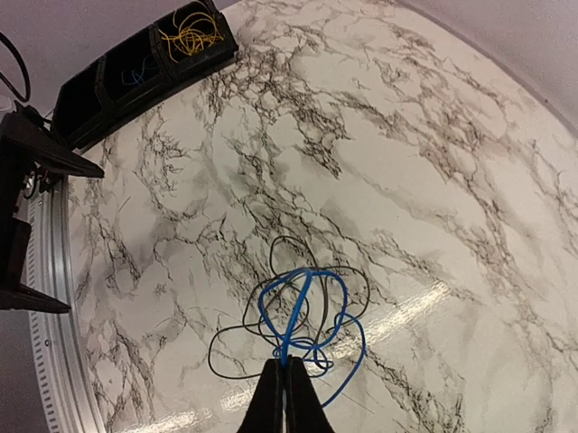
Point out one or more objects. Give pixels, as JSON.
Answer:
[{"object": "blue cable", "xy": [296, 317]}, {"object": "yellow cables", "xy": [191, 32]}]

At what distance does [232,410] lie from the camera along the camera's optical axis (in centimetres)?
25.5

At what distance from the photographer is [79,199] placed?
17.35 inches

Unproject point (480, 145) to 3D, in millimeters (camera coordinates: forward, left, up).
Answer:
(310, -235, 80)

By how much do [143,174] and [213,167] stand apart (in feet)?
0.386

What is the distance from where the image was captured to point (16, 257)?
0.180 metres

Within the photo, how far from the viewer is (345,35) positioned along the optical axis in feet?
1.480

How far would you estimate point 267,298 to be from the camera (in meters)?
0.298

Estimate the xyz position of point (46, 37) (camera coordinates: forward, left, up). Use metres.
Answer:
(0.503, 0.552, 0.415)

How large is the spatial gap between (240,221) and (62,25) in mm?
662

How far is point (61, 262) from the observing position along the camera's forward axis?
39.3 cm

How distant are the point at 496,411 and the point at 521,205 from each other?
0.212 metres

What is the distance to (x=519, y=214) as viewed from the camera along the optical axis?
264 millimetres

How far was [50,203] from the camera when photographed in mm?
465

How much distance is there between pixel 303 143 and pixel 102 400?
0.401 m

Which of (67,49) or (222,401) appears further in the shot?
(67,49)

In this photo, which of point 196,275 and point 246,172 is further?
point 246,172
